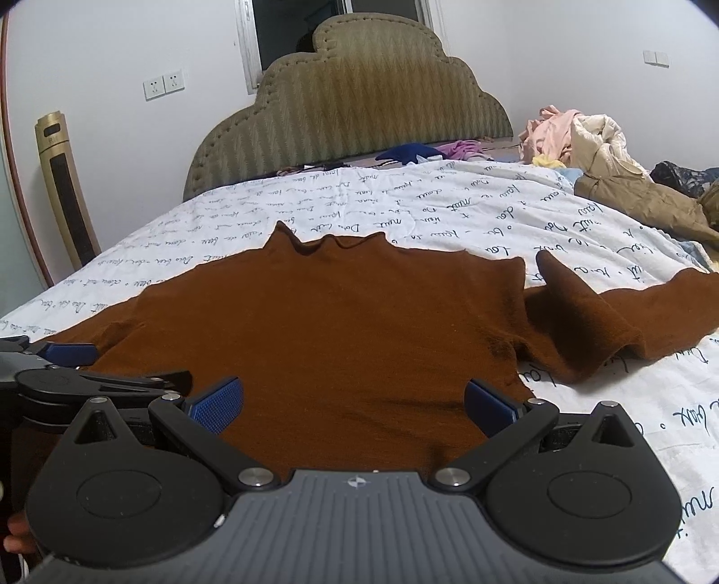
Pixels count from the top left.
Pick the nearer of the spot at (200, 303) and the headboard located at (351, 99). Answer: The spot at (200, 303)
The spot at (576, 75): more than 80 centimeters from the lens or not? Answer: Yes
Estimate the camera's range to the spot at (209, 244). Round it. Answer: ~52 centimeters
How far back from the lens is the spot at (85, 340)? Round it. Answer: ~30 centimeters
What is the depth value of the spot at (89, 186)? Round it. Answer: ~99 centimeters
